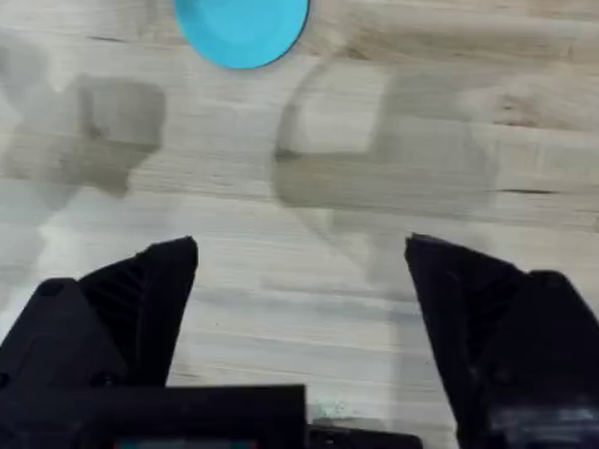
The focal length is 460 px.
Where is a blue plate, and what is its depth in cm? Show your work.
Position in the image: (241, 33)
Edge pixels: (184, 34), (300, 34)
Span in the image = 300 - 184 = 116 px
Physical span ≈ 10.1 cm
Depth = focal length * physical span / span in the image = 460 * 10.1 / 116 = 40.1 cm
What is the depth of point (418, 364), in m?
0.47
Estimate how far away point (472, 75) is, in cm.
39.9
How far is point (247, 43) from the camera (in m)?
0.40
